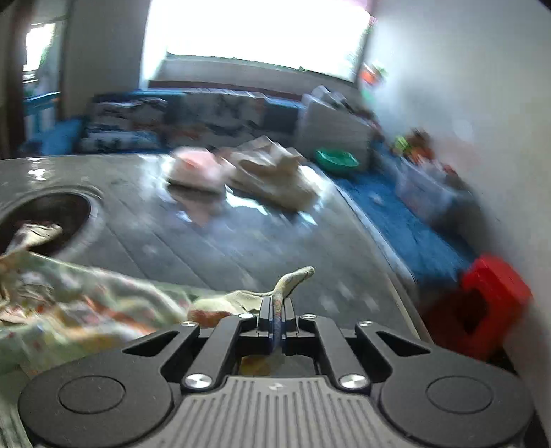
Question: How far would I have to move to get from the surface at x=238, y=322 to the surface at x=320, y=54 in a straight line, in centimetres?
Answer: about 302.0 cm

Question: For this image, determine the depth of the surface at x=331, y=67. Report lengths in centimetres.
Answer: about 249.5 cm

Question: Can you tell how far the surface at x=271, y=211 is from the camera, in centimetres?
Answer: about 47.4 cm

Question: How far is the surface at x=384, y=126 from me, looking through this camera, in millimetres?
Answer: about 2097 mm

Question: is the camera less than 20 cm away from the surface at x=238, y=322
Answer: yes

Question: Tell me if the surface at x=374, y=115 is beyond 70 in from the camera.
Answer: yes

